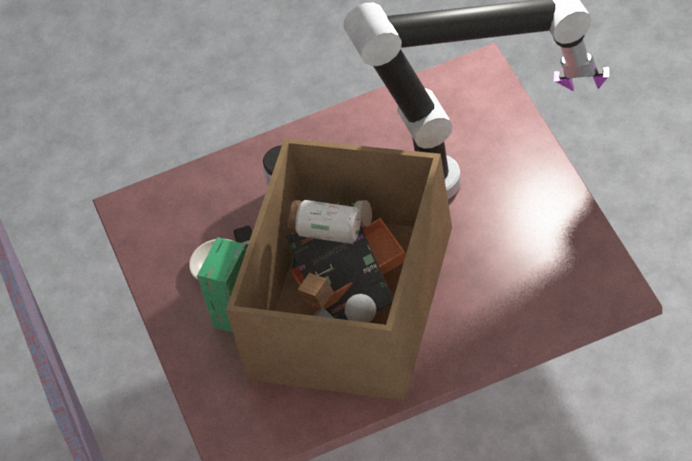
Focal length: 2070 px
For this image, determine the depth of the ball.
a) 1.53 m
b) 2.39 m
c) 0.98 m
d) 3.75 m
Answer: d)
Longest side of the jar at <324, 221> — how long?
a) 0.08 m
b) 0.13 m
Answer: b)
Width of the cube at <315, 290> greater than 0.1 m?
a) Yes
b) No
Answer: b)
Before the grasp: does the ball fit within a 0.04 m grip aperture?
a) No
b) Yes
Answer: a)
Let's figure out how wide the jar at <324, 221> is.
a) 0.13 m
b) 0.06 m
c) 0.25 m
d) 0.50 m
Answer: b)
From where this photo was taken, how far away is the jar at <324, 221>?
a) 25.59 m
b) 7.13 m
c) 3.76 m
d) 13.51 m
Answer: c)
